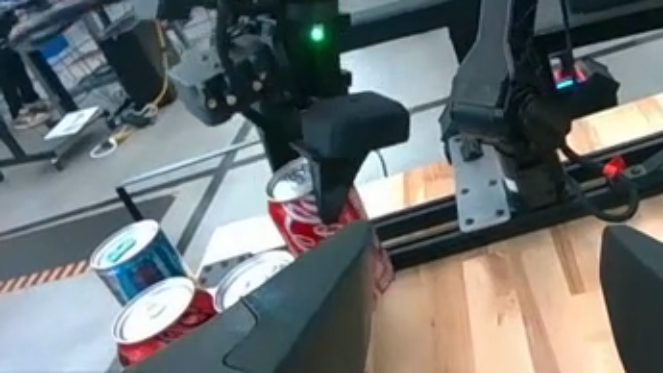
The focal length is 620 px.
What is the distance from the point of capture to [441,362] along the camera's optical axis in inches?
19.76

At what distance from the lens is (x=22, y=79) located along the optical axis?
14.563 feet

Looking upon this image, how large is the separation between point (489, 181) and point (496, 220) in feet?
0.215

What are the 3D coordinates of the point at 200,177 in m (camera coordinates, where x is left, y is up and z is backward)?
(0.628, 0.049, -3.218)

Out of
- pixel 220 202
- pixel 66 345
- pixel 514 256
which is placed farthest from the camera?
pixel 220 202

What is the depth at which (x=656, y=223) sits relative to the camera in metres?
0.522

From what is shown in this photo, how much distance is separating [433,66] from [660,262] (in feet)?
10.466

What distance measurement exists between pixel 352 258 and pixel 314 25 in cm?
33.5

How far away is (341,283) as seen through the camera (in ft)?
0.270

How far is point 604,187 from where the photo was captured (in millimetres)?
565

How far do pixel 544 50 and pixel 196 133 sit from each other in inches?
123.09

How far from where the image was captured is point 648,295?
0.266ft

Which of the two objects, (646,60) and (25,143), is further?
(25,143)

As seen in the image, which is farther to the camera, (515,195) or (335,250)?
(515,195)

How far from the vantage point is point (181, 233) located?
2.810m

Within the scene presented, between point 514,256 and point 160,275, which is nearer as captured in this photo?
point 160,275

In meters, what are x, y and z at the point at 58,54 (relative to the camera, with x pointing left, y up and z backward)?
(1.993, 0.987, -4.912)

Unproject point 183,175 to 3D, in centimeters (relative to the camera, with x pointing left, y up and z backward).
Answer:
(73.4, 6.1, -332.8)

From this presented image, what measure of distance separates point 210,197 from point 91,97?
7.767ft

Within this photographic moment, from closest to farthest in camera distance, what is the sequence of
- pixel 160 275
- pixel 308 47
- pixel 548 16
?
pixel 308 47 < pixel 160 275 < pixel 548 16

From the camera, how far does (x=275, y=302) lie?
0.252 ft

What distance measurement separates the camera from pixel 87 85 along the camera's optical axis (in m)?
5.076

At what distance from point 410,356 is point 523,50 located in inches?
10.80
